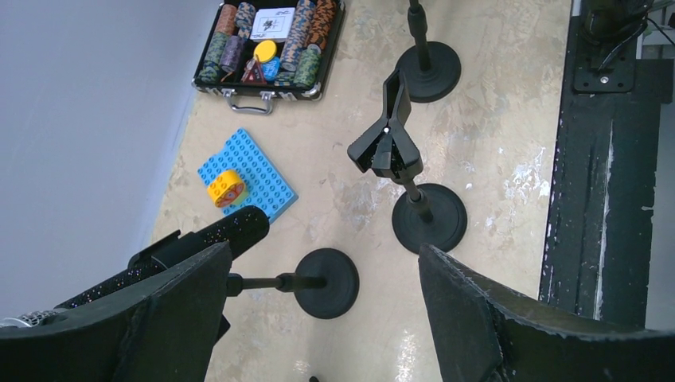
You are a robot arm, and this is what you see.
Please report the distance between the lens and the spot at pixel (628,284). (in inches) around 16.3 in
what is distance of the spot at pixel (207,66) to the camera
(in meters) around 0.703 m
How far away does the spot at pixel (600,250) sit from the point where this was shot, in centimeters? around 43.3 cm
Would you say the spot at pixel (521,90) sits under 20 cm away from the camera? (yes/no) no
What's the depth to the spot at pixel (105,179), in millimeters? around 634 mm
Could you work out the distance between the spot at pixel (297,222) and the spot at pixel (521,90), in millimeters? around 417 mm
